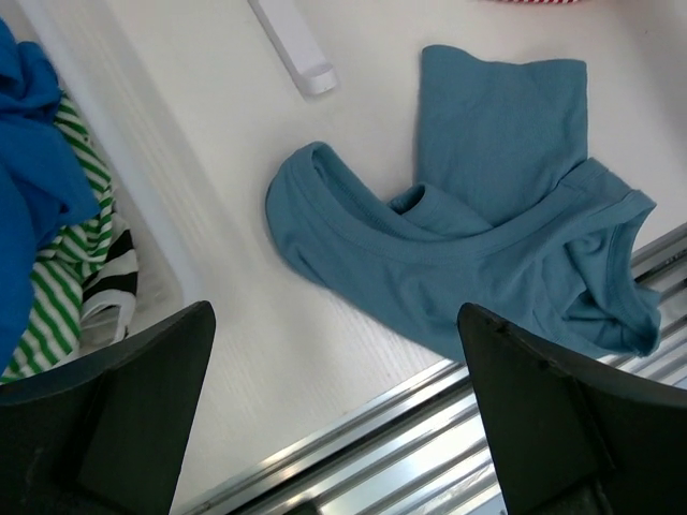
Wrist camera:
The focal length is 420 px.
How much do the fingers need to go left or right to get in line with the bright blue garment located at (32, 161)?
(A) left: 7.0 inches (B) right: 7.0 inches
A
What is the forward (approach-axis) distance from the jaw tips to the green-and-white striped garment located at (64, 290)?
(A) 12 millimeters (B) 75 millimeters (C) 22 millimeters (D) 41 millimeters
B
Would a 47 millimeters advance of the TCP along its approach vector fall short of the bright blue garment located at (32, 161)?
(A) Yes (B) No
A
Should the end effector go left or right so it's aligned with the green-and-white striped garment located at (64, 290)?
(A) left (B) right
A
